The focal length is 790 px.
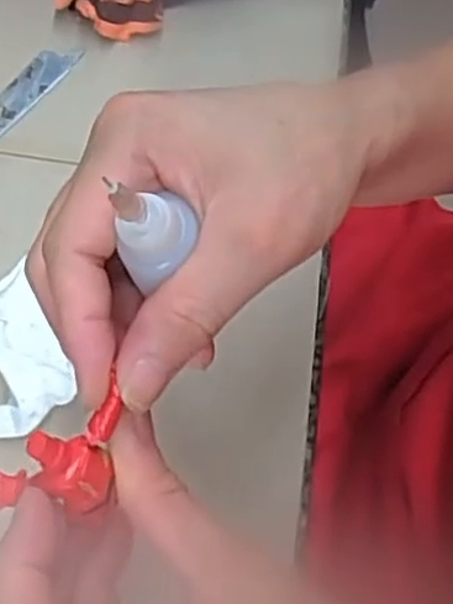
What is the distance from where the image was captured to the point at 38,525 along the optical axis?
0.687 feet

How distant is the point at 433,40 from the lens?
1410 millimetres

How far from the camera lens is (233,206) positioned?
0.213 meters

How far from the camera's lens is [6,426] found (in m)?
0.373

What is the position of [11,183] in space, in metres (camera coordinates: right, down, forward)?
(-0.117, -0.064, 0.419)

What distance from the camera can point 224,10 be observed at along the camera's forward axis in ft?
1.499

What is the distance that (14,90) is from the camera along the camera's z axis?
1.427 feet

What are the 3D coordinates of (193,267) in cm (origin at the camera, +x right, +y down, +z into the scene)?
(-0.9, -1.0, 21.5)

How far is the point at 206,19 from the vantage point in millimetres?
457

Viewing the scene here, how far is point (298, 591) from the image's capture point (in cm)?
22.6

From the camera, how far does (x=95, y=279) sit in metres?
0.217
